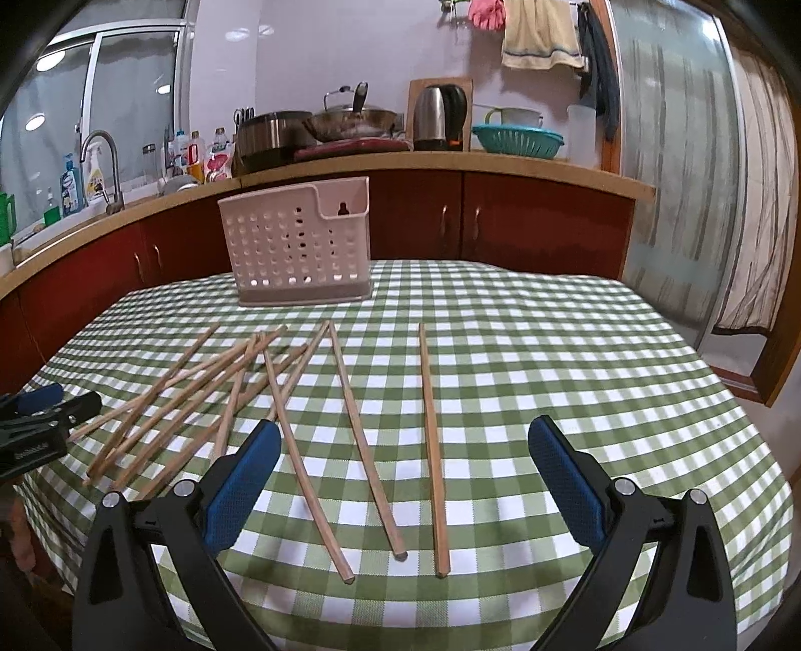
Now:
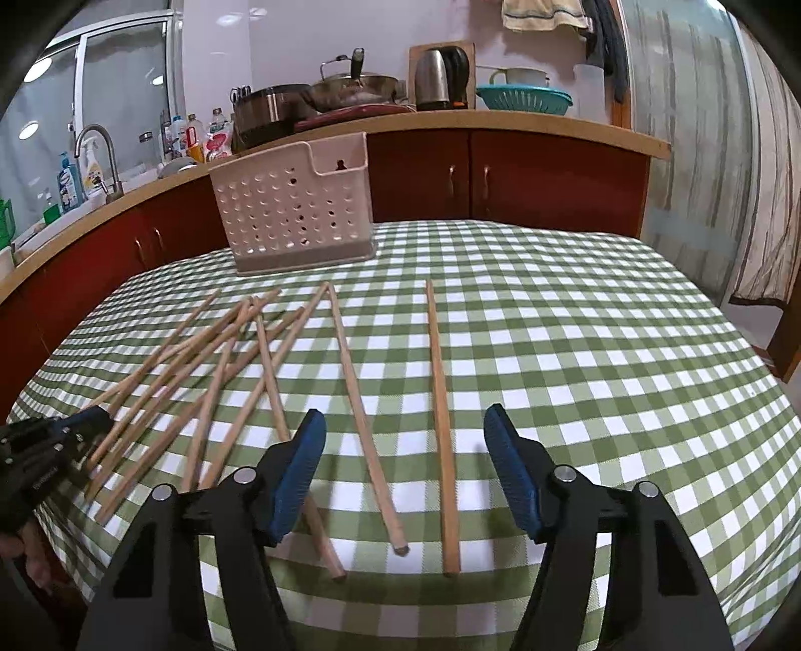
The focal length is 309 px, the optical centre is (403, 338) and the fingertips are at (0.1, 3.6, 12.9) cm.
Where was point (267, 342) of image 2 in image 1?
[275, 375]
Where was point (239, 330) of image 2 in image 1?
[248, 362]
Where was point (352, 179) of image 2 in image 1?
[354, 223]
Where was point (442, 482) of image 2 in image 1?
[434, 502]
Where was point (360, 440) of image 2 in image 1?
[363, 466]
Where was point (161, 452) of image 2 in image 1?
[177, 472]
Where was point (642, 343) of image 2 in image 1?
[612, 384]
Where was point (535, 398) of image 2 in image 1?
[512, 434]
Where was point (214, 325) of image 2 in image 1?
[223, 355]
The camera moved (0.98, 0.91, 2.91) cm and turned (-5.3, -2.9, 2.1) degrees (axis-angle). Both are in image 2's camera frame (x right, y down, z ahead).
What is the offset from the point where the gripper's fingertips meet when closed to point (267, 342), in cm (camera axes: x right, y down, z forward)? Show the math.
Match in image 1: (275, 375)
Lens distortion: small
Without the rotation = (275, 375) rotated by (5.3, 2.9, -2.1) degrees = (295, 350)
Shift in x = 295 - 267 = 28 px
Pixels from centre = 295 - 403 = -108 px
Depth = (focal length * move right - pixels from centre * move ahead) / shift = (309 * 0.98 - (-108) * 2.91) / 28 = (302.82 - (-314.28)) / 28 = 617.1 / 28 = 22.0 cm
Right of the camera ~ -10.4 cm
Down from the camera ~ 0.4 cm
Offset = (right, down, depth) - fingertips = (-10.4, 0.4, 22.0) - (0.1, 3.6, 12.9) = (-10.5, -3.2, 9.1) cm
Between the fingers? no
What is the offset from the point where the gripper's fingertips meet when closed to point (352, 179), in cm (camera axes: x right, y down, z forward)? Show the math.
Match in image 1: (354, 223)
Lens distortion: too large to triangulate
Estimated depth ~ 28.1 cm
Right of the camera ~ -5.1 cm
Down from the camera ~ -16.2 cm
Offset = (right, down, depth) - fingertips = (-5.1, -16.2, 28.1) - (0.1, 3.6, 12.9) = (-5.2, -19.8, 15.2) cm
Between the fingers? no
